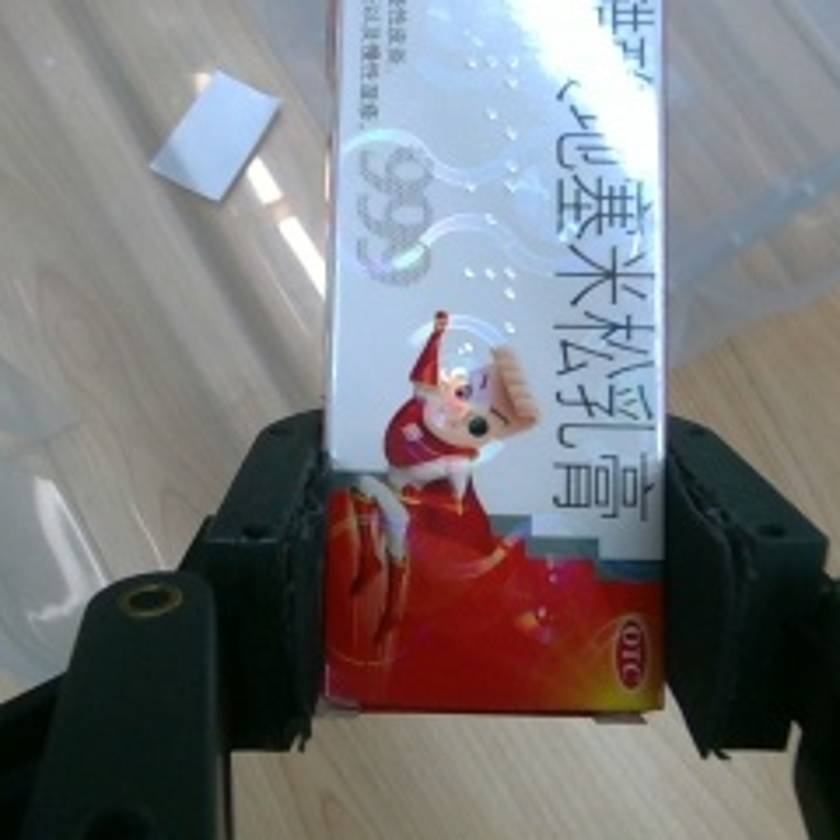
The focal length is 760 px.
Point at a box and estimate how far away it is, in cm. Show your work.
Location: (495, 267)
Endpoints: (330, 356), (663, 356)
Apparent span = 663 - 330 = 333 px
Real span ~ 3.9 cm
Depth = focal length * real span / apparent span = 760 * 3.9 / 333 = 8.9 cm
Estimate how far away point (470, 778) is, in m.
0.257
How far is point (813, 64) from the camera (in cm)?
33.9
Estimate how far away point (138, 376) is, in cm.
27.8
